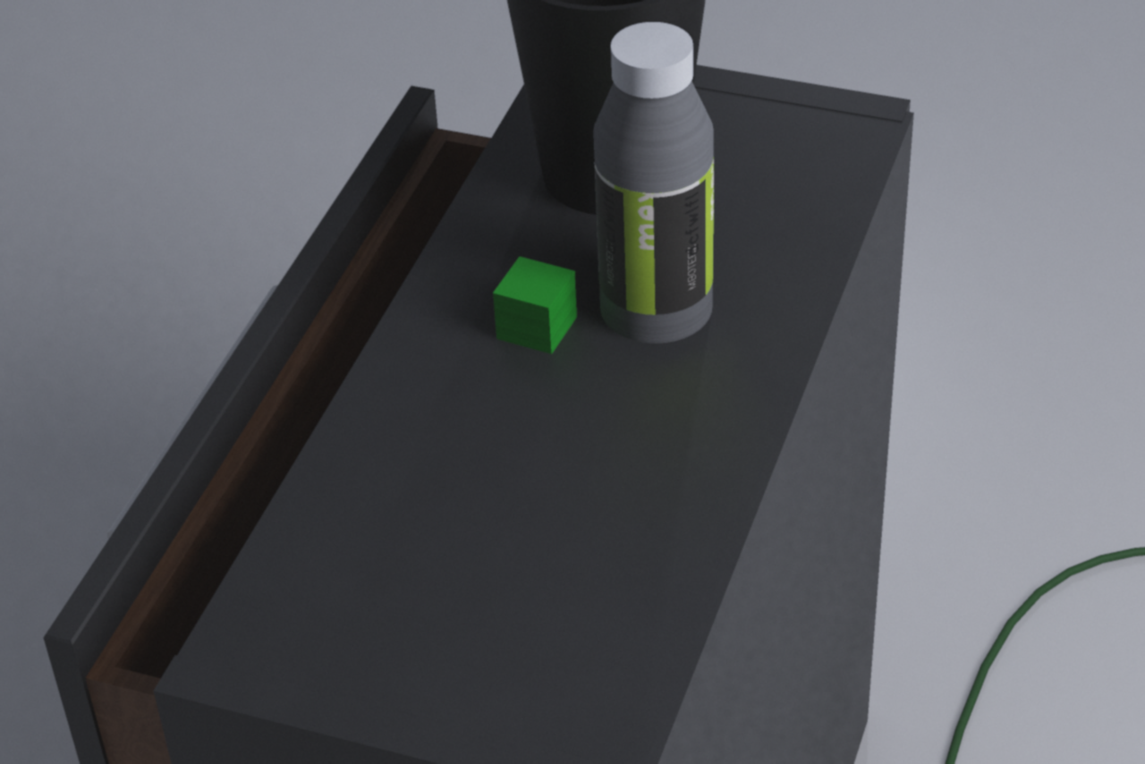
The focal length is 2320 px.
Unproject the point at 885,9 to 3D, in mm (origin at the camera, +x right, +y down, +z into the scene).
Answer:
(247, -295, 1834)

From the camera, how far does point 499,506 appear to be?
85.4cm

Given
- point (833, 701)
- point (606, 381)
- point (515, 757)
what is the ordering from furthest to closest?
point (833, 701)
point (606, 381)
point (515, 757)

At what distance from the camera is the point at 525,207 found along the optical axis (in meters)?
0.985

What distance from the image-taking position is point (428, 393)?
0.901 metres

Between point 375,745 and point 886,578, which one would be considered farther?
point 886,578

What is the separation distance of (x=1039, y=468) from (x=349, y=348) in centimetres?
58.4

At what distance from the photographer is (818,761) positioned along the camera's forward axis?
1.144 m

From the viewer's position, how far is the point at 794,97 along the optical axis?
1.036 m

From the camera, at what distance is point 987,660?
133.1 cm

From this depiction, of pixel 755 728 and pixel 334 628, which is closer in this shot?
pixel 334 628

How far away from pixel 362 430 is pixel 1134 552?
65.8 cm

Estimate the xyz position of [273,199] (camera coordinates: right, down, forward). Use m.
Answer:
(-0.217, -0.133, 1.683)

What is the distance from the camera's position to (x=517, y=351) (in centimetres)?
91.7

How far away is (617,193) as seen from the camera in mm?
873

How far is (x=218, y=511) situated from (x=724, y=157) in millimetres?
268

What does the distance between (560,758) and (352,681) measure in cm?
8.0
